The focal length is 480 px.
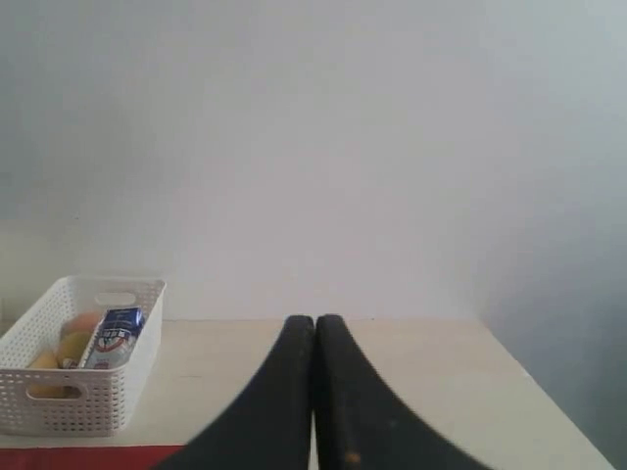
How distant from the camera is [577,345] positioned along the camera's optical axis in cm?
86.1

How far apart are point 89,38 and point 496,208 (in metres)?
0.611

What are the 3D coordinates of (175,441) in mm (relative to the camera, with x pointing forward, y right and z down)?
(526, -146, 243)

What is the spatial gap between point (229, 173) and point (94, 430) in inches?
13.78

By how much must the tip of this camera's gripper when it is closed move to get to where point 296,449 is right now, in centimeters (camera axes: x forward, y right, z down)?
(-5.6, -0.1, -0.1)

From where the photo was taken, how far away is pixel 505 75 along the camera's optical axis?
0.672 m

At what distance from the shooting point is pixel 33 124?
63.1 cm

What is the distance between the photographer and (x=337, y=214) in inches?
28.38

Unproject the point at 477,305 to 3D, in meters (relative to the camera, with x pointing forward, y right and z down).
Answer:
(0.809, 0.277, 0.150)

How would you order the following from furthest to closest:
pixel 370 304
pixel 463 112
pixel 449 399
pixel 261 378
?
1. pixel 370 304
2. pixel 463 112
3. pixel 449 399
4. pixel 261 378

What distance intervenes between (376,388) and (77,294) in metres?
0.698

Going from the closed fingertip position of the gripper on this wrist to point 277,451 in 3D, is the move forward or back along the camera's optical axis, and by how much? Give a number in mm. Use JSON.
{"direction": "back", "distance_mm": 57}

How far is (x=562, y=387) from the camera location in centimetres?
89.5

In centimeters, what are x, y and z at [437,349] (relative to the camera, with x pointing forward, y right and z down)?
(73.1, 19.0, 20.1)

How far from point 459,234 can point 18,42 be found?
0.657m

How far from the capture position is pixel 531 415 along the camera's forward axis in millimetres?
608

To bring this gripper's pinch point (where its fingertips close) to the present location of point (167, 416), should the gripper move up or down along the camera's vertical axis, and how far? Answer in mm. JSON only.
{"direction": "down", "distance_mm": 198}

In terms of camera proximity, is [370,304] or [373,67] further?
[370,304]

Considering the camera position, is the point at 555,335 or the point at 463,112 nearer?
the point at 463,112

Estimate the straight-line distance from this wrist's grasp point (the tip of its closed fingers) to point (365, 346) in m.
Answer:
0.631

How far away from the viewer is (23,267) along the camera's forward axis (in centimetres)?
70.1

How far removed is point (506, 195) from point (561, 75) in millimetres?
182

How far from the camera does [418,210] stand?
0.732 meters

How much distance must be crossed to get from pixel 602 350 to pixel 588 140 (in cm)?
39.8

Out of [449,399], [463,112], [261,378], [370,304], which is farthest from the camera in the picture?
[370,304]

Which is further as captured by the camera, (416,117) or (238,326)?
(238,326)

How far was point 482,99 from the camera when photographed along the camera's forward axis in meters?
0.681
